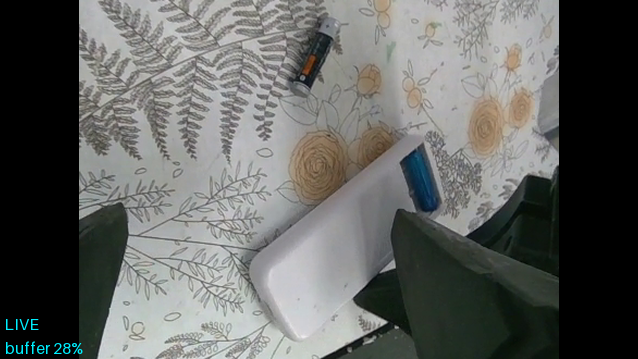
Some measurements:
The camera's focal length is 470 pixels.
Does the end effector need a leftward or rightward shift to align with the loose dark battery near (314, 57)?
Right.
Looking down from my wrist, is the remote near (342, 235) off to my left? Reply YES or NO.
NO.
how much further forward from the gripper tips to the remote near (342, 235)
48 millimetres.
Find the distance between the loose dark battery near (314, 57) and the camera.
231 millimetres.
